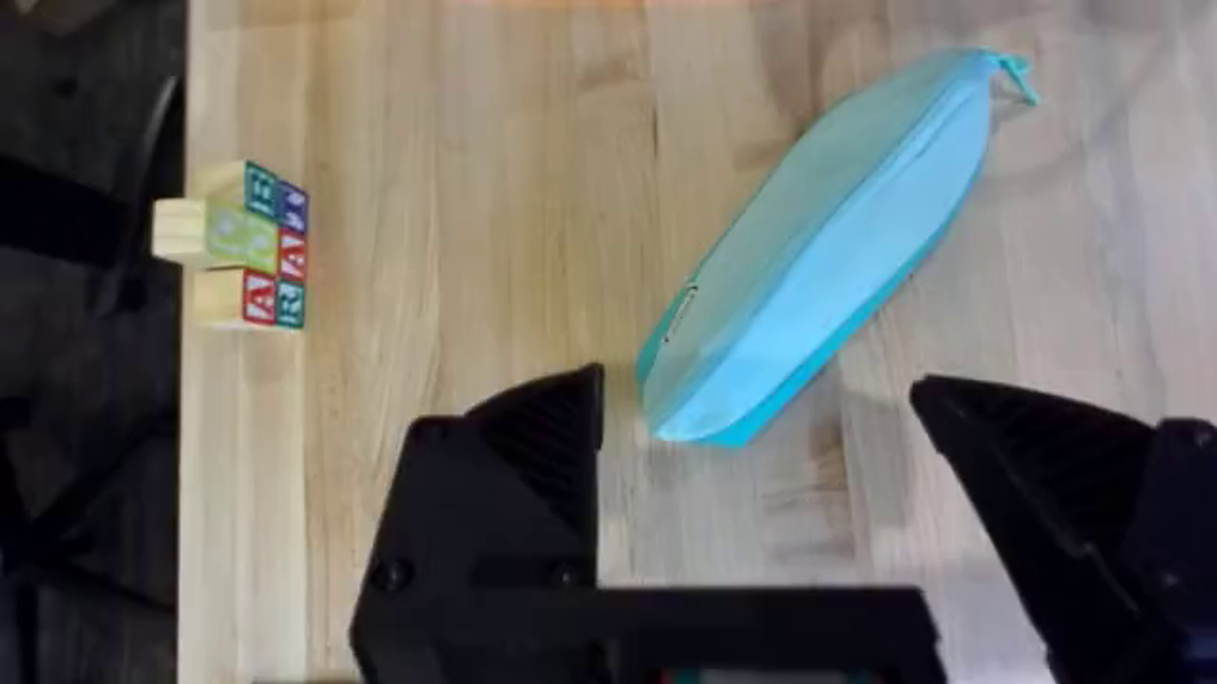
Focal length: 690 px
Set the gripper width for the pouch: how wide is it? -> 8.6cm
Tell me the actual length of the pouch. -> 23.2cm
Quick one: depth of the pouch? -> 29.1cm
